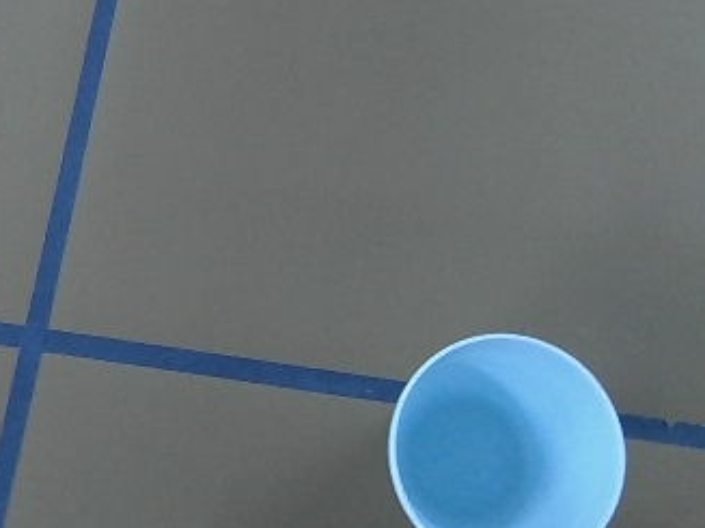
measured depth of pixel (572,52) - 467 mm
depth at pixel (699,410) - 434 mm
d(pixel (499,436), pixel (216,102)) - 191 mm
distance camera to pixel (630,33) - 471 mm
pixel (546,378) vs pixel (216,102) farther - pixel (216,102)
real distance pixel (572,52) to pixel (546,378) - 170 mm
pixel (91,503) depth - 409 mm
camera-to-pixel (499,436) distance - 423 mm
